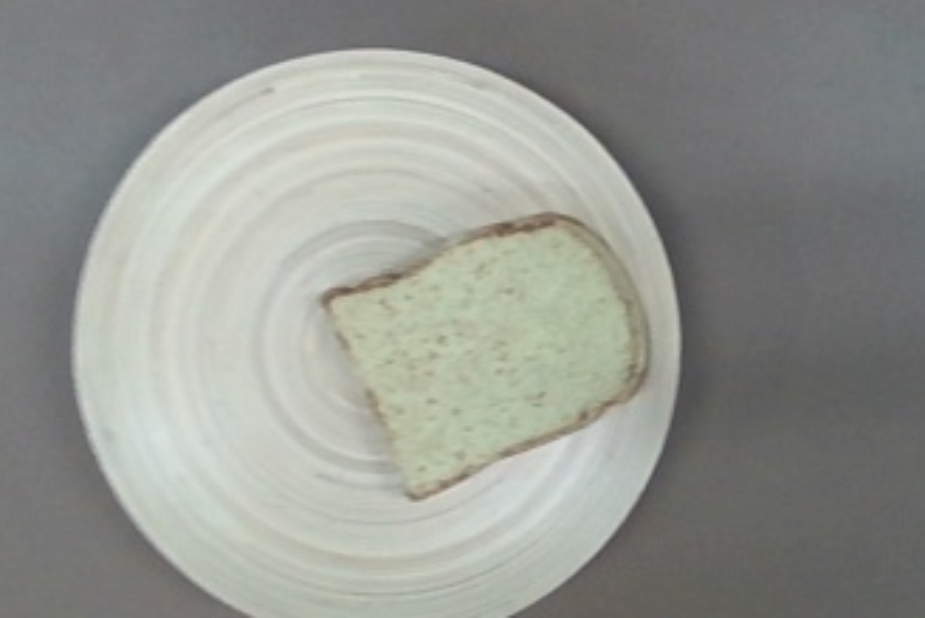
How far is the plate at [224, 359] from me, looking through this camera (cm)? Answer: about 57.0 centimetres
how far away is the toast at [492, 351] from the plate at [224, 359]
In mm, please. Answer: about 139 millimetres
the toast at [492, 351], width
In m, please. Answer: about 0.143 metres
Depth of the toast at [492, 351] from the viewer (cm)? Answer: about 54.6 centimetres
